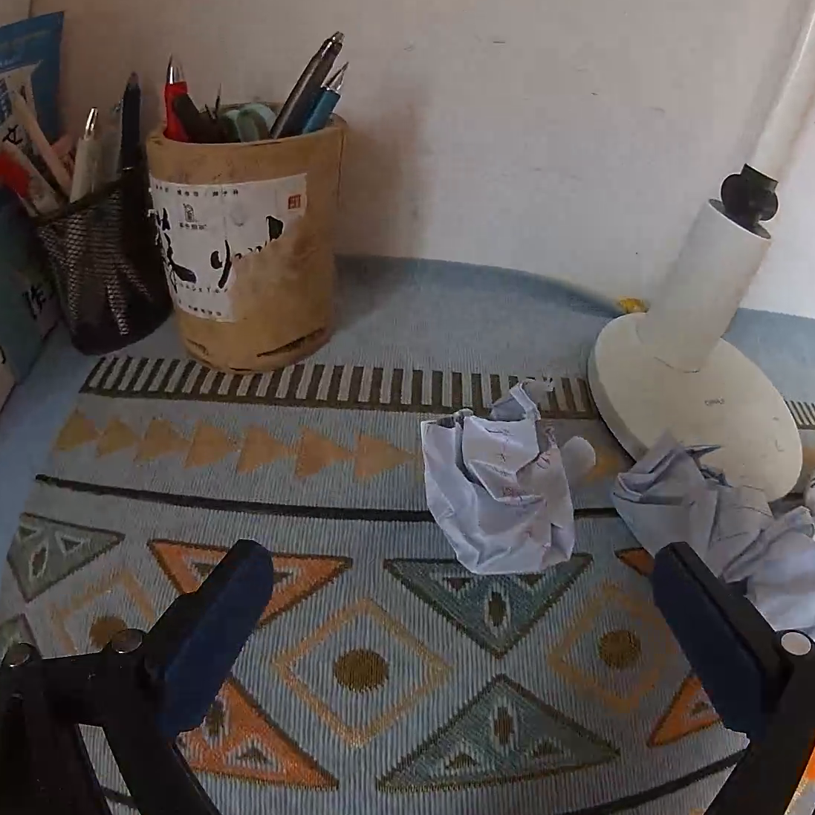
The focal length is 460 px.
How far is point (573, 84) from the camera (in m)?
0.21
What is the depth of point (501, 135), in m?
0.23
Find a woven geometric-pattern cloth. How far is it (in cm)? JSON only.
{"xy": [390, 660], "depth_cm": 14.5}
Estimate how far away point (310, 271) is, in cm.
20.4
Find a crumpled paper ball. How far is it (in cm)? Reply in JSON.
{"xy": [501, 489], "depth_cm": 14.9}
